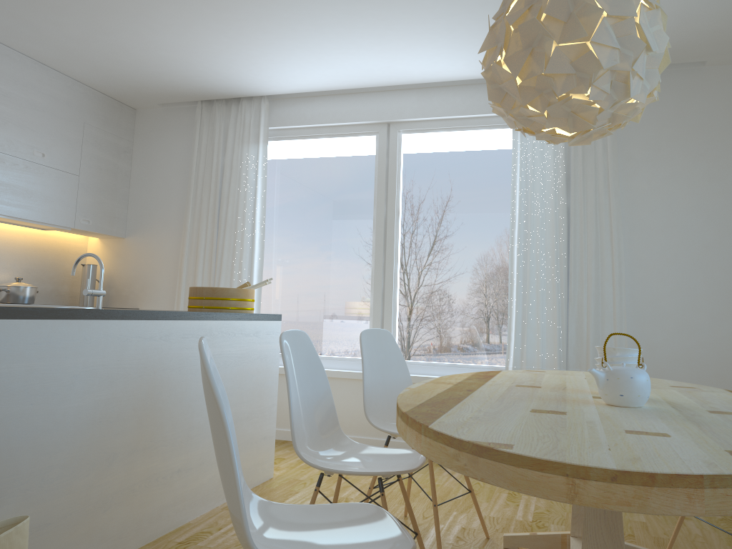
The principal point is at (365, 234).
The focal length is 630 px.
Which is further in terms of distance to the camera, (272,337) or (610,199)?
(610,199)

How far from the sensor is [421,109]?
4823 millimetres

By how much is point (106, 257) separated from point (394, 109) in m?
2.81

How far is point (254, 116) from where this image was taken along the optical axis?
5194mm

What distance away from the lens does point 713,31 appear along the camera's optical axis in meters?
3.75

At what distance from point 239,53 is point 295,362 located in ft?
8.89

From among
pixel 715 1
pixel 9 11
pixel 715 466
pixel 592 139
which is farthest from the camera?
pixel 9 11

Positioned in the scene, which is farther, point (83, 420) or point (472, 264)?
point (472, 264)

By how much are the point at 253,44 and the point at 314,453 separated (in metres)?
2.87

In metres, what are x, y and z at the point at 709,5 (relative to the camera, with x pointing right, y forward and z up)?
(1.87, 3.45, 1.25)

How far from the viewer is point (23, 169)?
446 centimetres

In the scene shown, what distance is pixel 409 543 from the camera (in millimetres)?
1370

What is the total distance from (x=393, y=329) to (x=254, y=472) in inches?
63.8

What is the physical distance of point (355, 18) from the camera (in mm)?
3753

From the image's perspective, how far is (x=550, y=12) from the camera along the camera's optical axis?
6.53ft

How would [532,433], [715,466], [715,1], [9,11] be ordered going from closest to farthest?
[715,466] → [532,433] → [715,1] → [9,11]

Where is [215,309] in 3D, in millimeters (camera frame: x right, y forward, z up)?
(-832, 3499, -417)

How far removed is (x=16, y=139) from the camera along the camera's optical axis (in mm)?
4405

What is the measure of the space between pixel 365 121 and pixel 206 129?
139cm

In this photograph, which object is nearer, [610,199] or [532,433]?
[532,433]

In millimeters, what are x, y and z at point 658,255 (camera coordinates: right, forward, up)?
(1934, 4190, -139)

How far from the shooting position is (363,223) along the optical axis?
4.94m

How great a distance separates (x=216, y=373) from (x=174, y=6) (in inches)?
111
